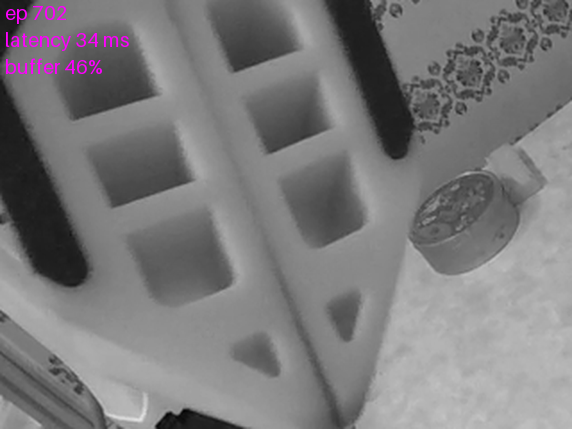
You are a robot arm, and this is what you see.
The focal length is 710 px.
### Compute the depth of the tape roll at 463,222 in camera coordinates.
60.2 centimetres.

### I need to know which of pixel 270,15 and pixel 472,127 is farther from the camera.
Pixel 472,127.

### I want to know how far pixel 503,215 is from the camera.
60.1 centimetres.

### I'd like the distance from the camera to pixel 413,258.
68.6 centimetres.

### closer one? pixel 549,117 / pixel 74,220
Pixel 74,220.

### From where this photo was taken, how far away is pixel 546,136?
69.3 centimetres.

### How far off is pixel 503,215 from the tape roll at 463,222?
3.6 centimetres.

